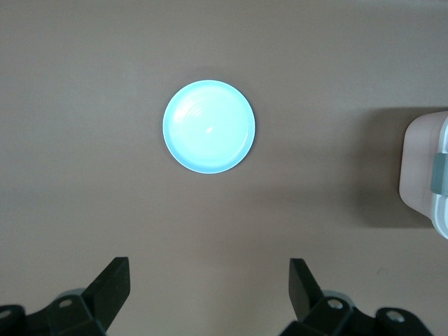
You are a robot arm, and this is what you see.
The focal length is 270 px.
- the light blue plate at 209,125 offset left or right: Left: 2.6cm
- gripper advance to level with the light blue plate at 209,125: 40.1cm
